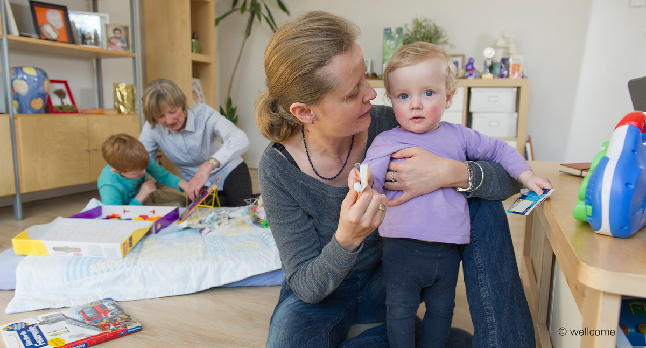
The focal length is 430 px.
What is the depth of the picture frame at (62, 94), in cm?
311.7
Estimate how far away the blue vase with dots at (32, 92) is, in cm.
273.6
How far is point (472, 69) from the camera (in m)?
3.713
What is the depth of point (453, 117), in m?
3.785
